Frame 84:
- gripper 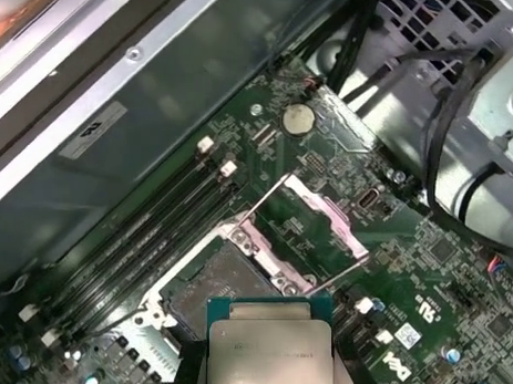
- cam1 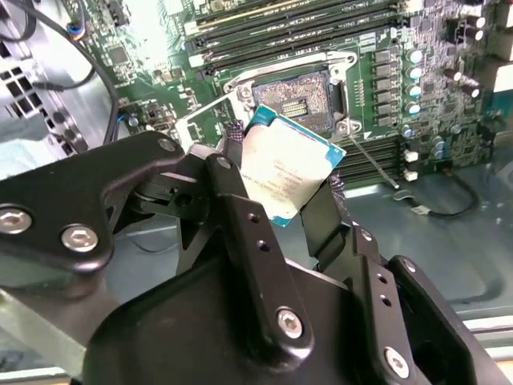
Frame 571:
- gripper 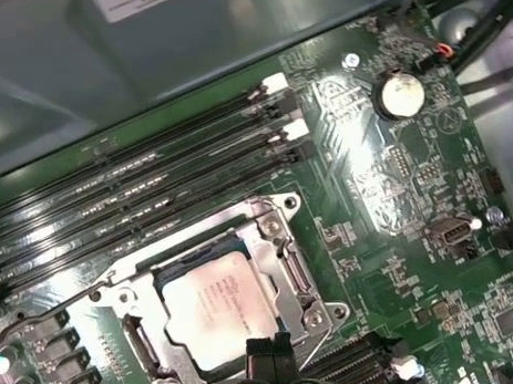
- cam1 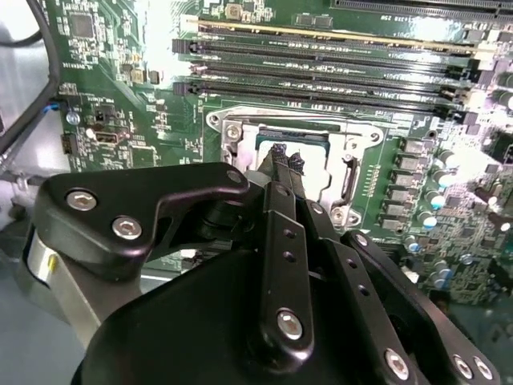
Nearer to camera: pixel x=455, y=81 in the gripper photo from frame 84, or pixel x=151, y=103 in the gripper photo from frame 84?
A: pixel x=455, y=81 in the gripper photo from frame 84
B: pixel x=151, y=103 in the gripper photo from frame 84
B

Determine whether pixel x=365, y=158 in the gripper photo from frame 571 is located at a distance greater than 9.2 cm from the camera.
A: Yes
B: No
A

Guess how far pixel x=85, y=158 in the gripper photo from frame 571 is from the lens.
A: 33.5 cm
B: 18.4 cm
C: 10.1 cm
B

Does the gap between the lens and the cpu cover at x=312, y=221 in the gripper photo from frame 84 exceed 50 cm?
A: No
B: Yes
A

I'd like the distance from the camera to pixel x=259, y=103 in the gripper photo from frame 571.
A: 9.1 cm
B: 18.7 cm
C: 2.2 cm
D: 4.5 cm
B

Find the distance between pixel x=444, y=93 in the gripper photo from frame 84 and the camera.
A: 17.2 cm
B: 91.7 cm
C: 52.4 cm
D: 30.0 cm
D

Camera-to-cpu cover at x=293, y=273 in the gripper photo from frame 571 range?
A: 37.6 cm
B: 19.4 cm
B

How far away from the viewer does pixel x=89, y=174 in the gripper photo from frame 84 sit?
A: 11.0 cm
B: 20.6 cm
B

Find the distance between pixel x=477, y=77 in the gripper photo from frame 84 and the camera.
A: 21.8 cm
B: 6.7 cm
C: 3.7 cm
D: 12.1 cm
A

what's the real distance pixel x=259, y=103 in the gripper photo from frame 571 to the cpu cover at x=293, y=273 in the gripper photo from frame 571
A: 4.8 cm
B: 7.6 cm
B

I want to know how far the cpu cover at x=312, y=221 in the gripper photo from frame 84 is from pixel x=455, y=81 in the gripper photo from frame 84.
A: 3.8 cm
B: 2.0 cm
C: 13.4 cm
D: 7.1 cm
C

